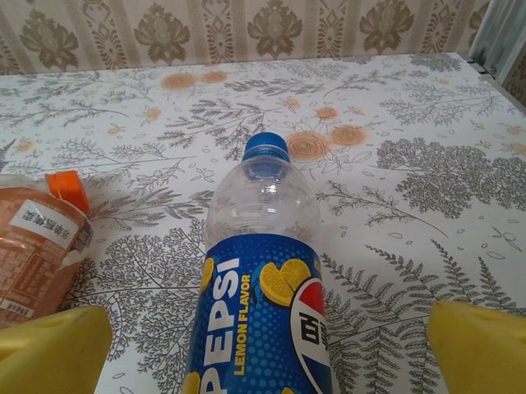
Q1. If the blue cap at pixel <265, 143> and the blue-labelled bottle at pixel <258, 342> swapped places, would the blue cap at pixel <265, 143> look bigger to the camera afterward?
A1. Yes

Q2. If the lens is focused on the blue-labelled bottle at pixel <258, 342>, should I tell the photographer to turn the focus nearer or farther to sharpen the blue cap at pixel <265, 143>?
A2. Farther

